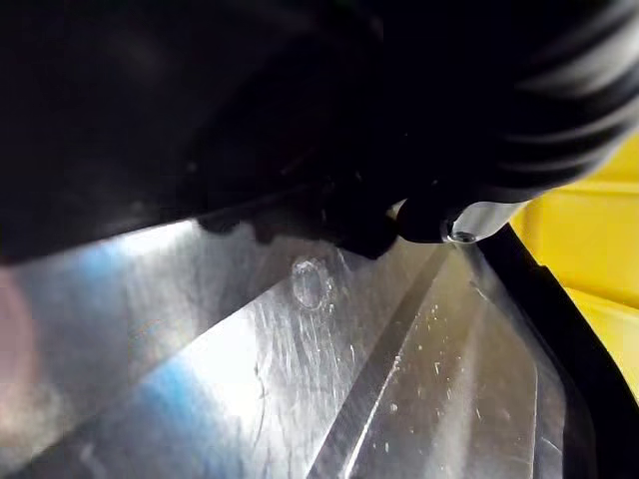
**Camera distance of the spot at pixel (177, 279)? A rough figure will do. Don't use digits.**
Ninety-seven millimetres

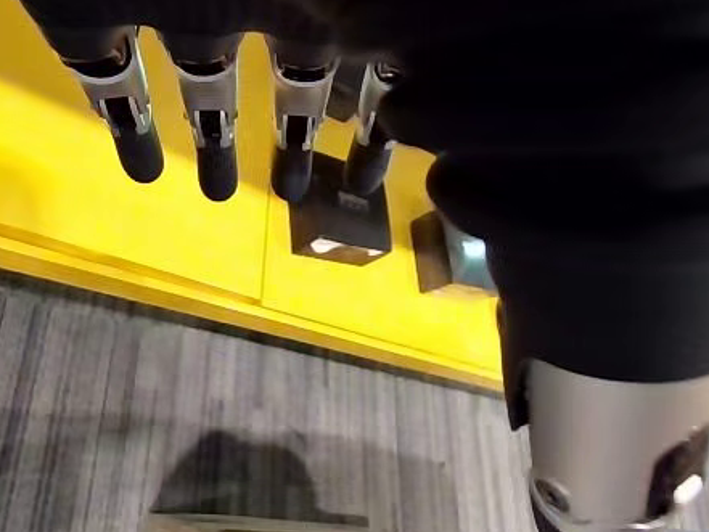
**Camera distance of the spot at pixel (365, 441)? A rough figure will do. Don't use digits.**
Seven hundred thirty-one millimetres

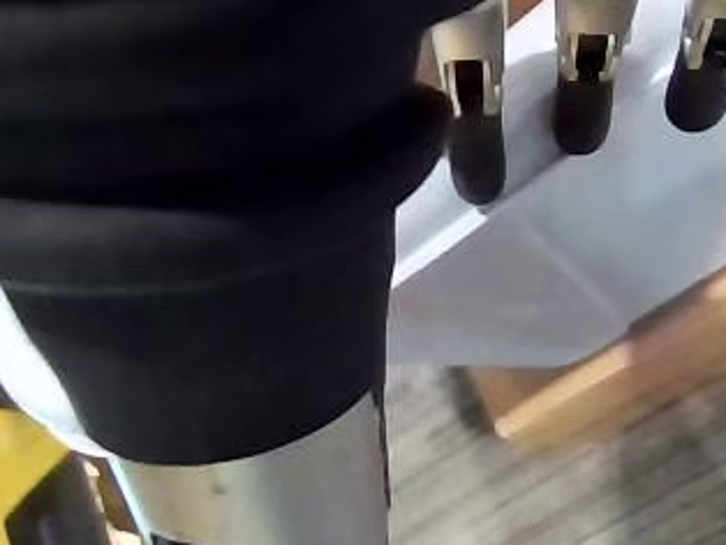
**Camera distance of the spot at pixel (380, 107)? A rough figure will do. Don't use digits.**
Sixty-five millimetres

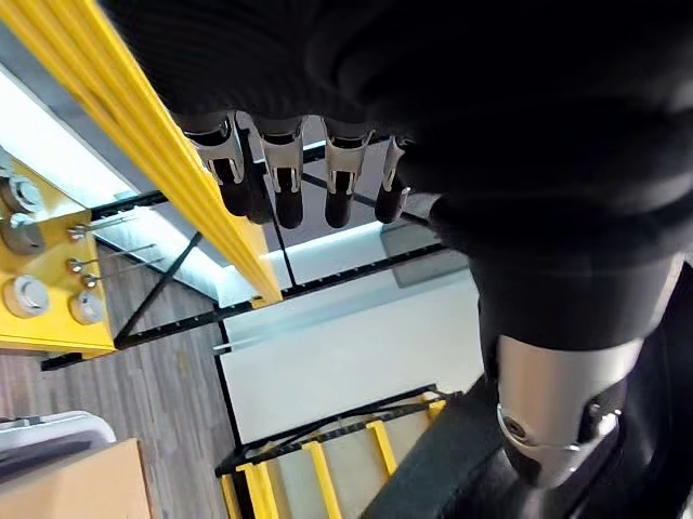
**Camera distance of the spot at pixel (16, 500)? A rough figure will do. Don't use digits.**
Two hundred nine millimetres

